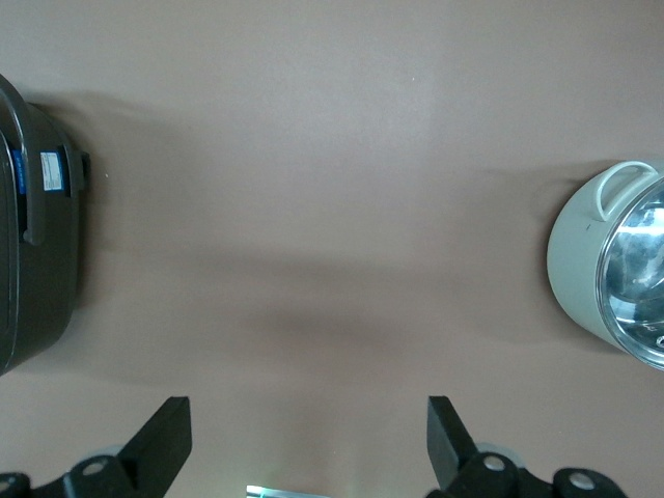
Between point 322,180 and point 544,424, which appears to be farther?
point 544,424

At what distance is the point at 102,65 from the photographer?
53.2 centimetres

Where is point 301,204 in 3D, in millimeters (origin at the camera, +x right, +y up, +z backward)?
(-47, 68, -561)

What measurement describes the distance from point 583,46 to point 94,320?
78.1 centimetres

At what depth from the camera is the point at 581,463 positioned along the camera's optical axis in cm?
62.6

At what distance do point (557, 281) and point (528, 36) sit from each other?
1.054 feet

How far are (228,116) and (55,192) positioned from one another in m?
0.23

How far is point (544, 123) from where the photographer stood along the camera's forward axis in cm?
53.3

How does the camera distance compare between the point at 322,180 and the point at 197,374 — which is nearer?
the point at 322,180

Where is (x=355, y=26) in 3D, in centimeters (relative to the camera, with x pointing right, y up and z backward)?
(2.6, 29.3, -51.6)

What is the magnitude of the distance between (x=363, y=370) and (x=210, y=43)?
505 millimetres

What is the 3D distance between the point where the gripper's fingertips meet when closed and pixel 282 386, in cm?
47.7

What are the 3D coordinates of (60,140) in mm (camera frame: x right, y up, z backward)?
(-342, 141, -496)

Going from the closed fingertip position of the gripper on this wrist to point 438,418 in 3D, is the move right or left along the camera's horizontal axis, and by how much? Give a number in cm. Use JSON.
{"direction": "right", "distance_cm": 4.5}

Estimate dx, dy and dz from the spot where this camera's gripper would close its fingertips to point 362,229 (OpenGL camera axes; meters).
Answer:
(0.049, 0.096, -0.401)

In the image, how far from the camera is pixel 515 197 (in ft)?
1.81

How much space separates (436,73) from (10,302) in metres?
0.57

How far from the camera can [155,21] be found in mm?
520

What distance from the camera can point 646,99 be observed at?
52.4 cm

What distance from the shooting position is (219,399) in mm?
622

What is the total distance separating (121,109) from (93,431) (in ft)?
1.64

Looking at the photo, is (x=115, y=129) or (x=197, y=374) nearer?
(x=115, y=129)

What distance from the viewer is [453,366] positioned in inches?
23.69

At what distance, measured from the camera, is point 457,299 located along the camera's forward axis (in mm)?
582

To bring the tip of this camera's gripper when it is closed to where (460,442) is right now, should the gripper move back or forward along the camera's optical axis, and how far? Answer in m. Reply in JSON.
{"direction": "back", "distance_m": 0.048}
